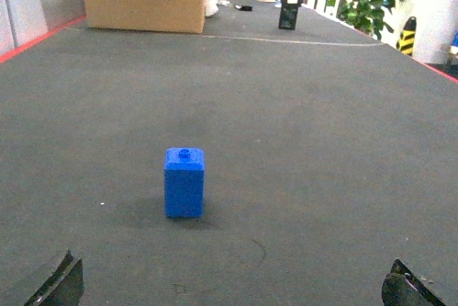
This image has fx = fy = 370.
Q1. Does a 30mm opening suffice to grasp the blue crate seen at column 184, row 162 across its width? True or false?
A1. False

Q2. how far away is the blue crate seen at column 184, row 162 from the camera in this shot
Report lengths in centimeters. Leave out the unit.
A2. 42.2

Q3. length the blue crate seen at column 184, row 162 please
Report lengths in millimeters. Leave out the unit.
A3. 83

